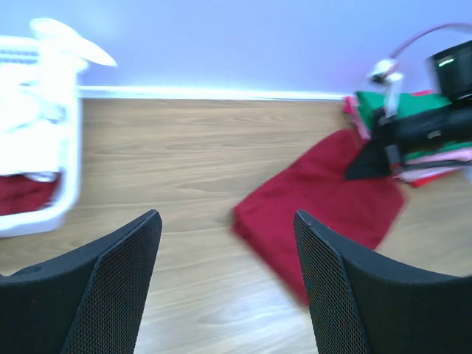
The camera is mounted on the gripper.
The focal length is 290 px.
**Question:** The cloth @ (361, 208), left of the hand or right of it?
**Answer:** right

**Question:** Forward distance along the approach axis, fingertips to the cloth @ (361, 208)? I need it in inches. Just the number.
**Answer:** 7.9

